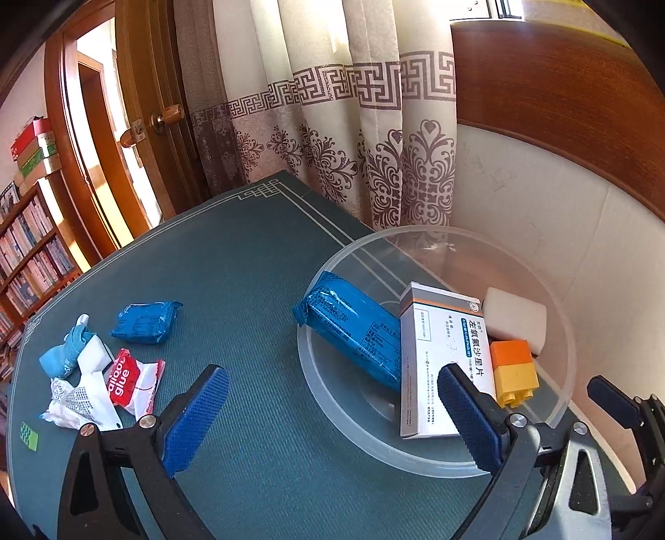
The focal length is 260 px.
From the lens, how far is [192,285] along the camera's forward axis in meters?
0.276

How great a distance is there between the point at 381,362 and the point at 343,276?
93mm

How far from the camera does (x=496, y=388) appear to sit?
0.442 ft

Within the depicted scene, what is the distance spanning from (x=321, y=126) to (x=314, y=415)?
1.013 feet

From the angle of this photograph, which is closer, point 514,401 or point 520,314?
point 514,401

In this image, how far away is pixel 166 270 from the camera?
0.303 metres

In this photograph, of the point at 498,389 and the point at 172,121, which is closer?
the point at 498,389

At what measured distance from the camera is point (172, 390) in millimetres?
182

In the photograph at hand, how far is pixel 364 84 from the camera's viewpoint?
182 mm

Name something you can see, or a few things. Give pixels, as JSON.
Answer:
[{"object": "clear bowl", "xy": [553, 328]}]

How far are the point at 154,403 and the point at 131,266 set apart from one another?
0.277 meters

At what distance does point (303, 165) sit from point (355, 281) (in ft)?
1.026

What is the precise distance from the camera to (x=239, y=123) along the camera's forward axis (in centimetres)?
49.2

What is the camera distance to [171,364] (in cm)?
20.2

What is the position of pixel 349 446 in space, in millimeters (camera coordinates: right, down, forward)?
(10, 101, 147)

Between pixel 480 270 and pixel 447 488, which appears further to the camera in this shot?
pixel 480 270

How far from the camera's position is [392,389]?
0.169m

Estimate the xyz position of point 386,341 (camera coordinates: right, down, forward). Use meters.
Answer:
(0.034, 0.032, 0.163)
